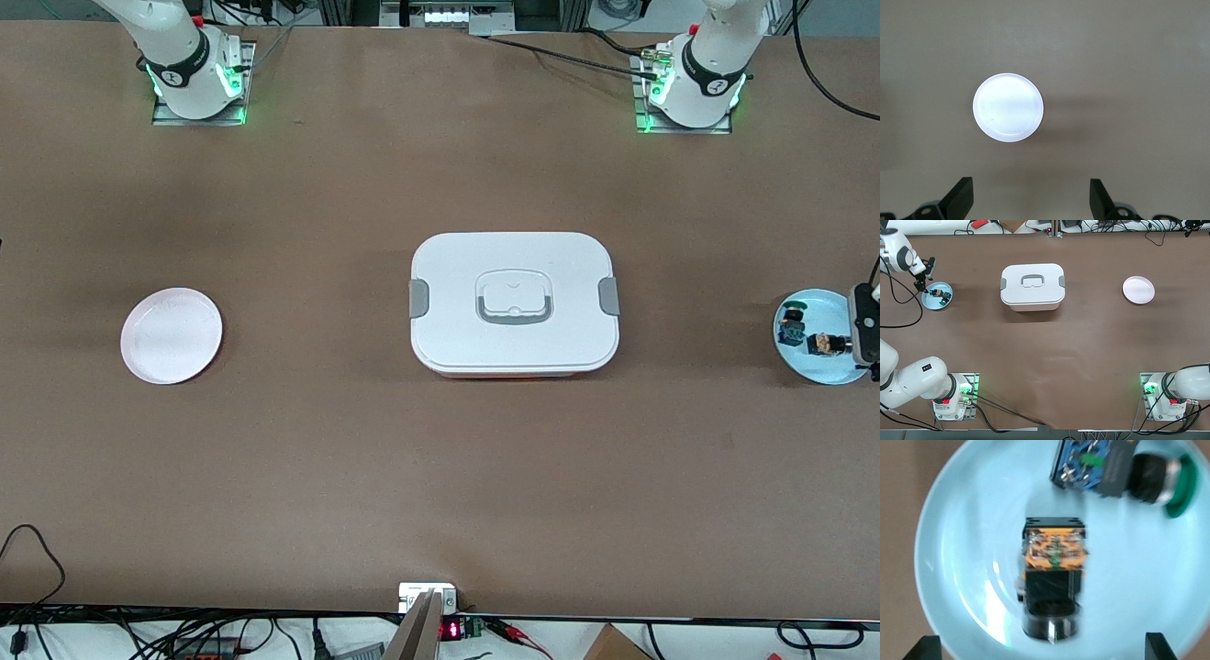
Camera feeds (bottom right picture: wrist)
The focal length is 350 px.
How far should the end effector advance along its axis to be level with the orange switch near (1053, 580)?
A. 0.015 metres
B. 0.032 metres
B
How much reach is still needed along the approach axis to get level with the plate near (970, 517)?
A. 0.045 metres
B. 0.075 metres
A
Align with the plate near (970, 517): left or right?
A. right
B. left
B
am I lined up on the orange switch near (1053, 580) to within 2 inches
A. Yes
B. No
A
